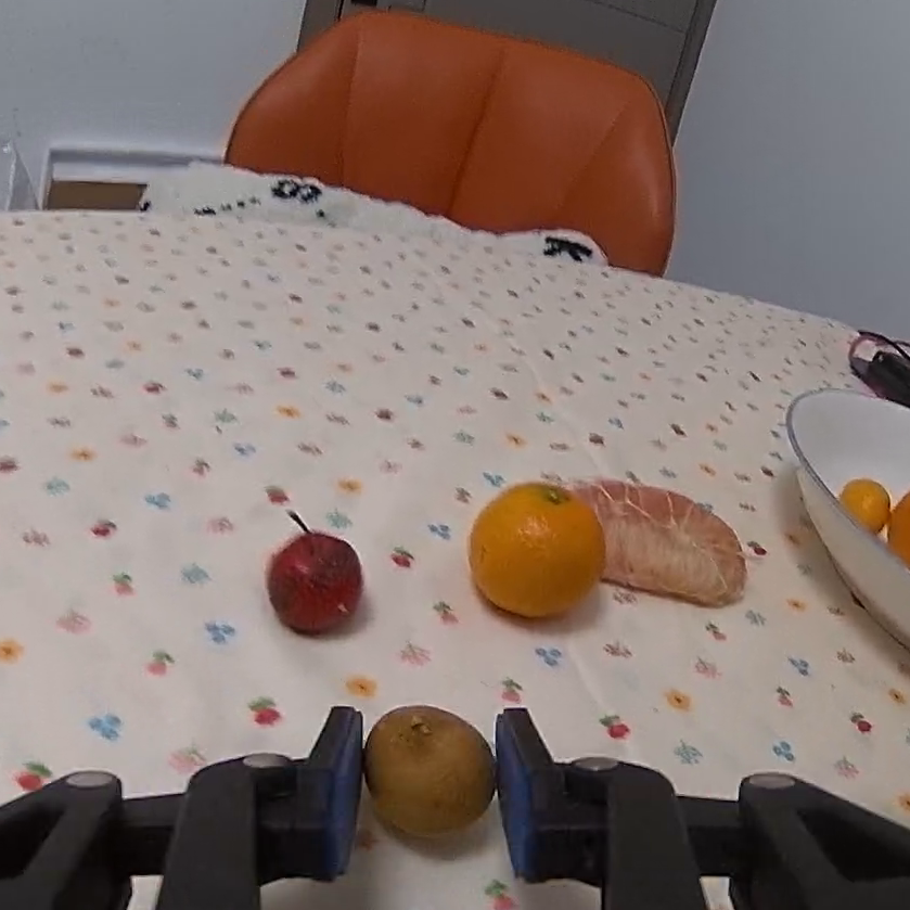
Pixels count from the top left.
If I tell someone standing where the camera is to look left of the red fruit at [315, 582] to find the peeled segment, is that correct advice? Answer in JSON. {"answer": "no"}
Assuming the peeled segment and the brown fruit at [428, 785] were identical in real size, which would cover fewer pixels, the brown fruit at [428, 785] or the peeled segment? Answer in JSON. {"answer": "the peeled segment"}
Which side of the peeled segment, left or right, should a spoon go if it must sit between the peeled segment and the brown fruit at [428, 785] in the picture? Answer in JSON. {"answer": "left"}
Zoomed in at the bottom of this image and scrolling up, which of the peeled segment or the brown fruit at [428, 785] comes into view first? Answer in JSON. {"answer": "the brown fruit"}
